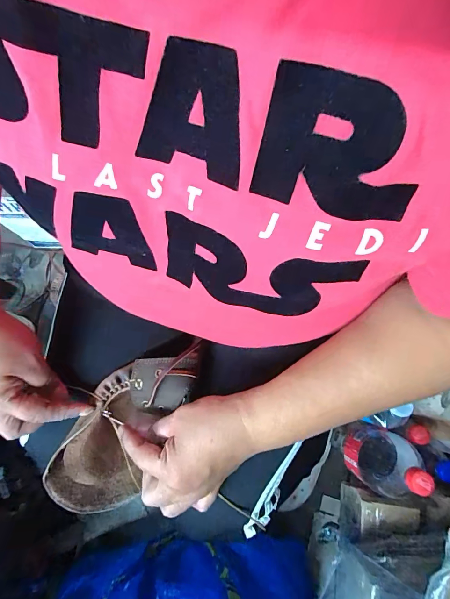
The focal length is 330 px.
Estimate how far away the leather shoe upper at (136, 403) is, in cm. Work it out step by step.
Edges: (194, 340), (99, 513)
True span: about 19.6 cm
Span in the image = sqrt((194 - 99)^2 + (513 - 340)^2) = 197 px
Depth = focal length * true span / span in the image = 330 * 19.6 / 197 = 32.8 cm
